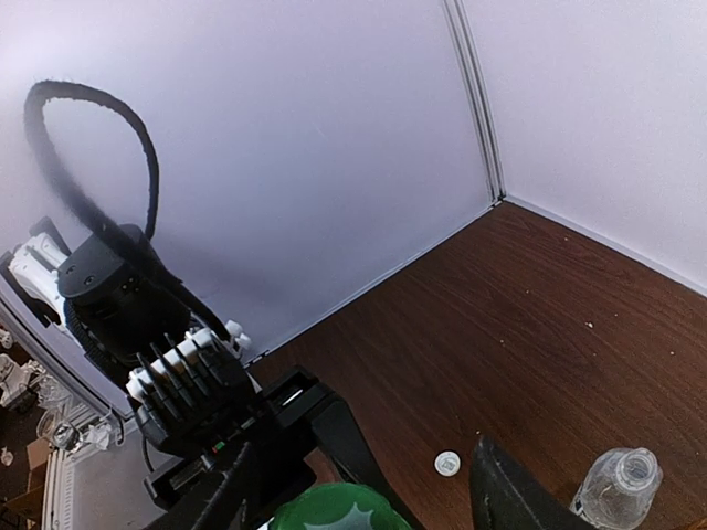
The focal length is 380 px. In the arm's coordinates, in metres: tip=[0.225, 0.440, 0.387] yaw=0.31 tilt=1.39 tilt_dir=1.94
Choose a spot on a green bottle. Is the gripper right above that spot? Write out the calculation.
Green bottle: pixel (329, 507)
Going straight down, the gripper lands at: (396, 497)
Error right in the picture: about -0.022 m
Error up in the picture: about -0.003 m
Picture right, in the arm's axes = (cos(yaw), sin(yaw)) = (cos(0.31), sin(0.31)) = (0.952, 0.305)
Picture up, in the arm's axes = (-sin(yaw), cos(yaw)) = (-0.305, 0.952)
Move = error right * picture right + error up * picture up = -0.022 * (0.952, 0.305) + (-0.003) * (-0.305, 0.952) = (-0.020, -0.010) m
Target = tip + move = (0.225, 0.440) + (-0.020, -0.010) = (0.205, 0.430) m
Distance to move = sqrt((-0.020)^2 + (-0.010)^2) = 0.022 m
Lined up (within 0.02 m)? 0.022 >= 0.02, so no
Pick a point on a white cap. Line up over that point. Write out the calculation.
White cap: pixel (447, 463)
Going straight down, the gripper lands at: (396, 497)
Error right in the picture: about -0.017 m, ignoring height (the point only appears right of the landing spot because of the viewpoint)
Error up in the picture: about 0.153 m
Picture right, in the arm's axes = (cos(yaw), sin(yaw)) = (cos(0.31), sin(0.31)) = (0.952, 0.305)
Picture up, in the arm's axes = (-sin(yaw), cos(yaw)) = (-0.305, 0.952)
Move = error right * picture right + error up * picture up = -0.017 * (0.952, 0.305) + 0.153 * (-0.305, 0.952) = (-0.063, 0.140) m
Target = tip + move = (0.225, 0.440) + (-0.063, 0.140) = (0.162, 0.580) m
Distance to move = sqrt((-0.063)^2 + 0.140^2) = 0.154 m
Lined up to begin with (within 0.02 m)? 0.154 >= 0.02, so no
